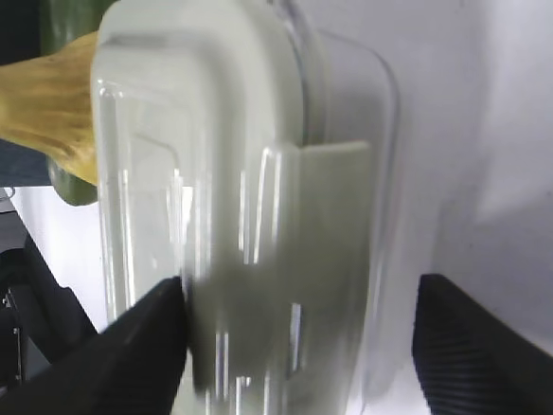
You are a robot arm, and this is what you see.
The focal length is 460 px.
From the wrist camera view, is the lunch box at <237, 237> on the gripper's left side? Answer yes or no. -> yes
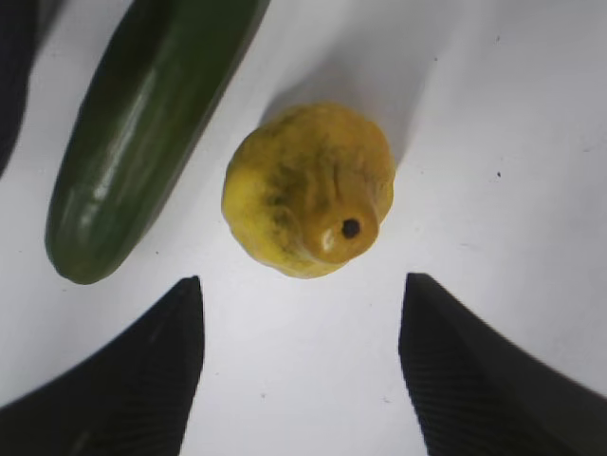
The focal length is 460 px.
From the wrist camera view, is the cucumber on the gripper's left side? Answer yes or no. -> yes
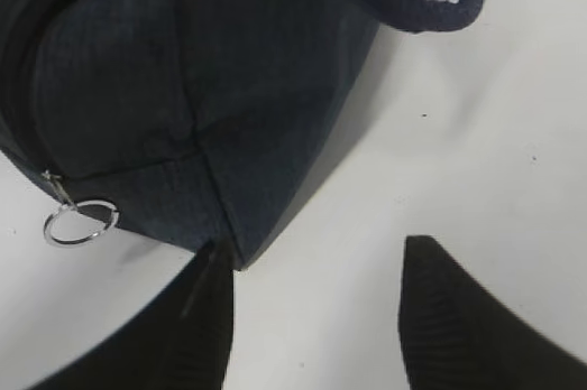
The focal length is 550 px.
From the wrist camera view, is the lunch bag at <239, 56> on the gripper's left side? Answer yes or no. -> yes
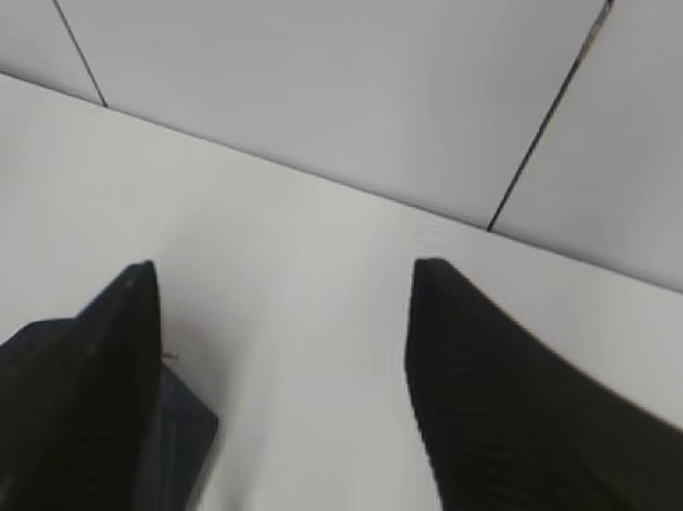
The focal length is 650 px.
From the wrist camera view, is the bag at <189, 440> on the gripper's left side? Answer yes or no. -> yes
